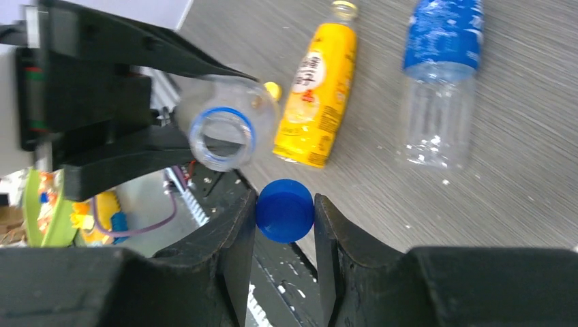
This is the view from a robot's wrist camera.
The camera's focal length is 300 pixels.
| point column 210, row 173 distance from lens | 515 millimetres |
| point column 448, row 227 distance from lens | 301 millimetres |
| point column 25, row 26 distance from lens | 130 millimetres |
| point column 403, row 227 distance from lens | 328 millimetres |
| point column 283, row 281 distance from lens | 416 millimetres |
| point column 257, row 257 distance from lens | 446 millimetres |
